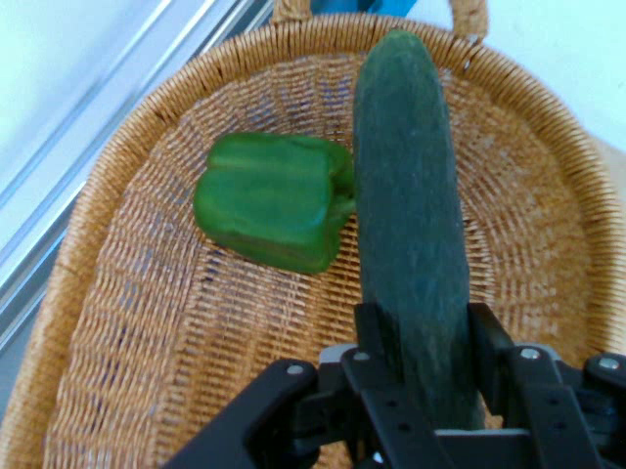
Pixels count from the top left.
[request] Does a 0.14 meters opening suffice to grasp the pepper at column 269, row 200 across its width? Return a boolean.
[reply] True
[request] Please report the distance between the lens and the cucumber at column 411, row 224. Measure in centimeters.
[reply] 17.4 centimeters.
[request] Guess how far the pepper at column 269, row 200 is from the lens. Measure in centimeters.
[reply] 29.7 centimeters.
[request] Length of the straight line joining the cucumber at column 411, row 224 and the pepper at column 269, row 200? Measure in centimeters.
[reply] 13.4 centimeters.
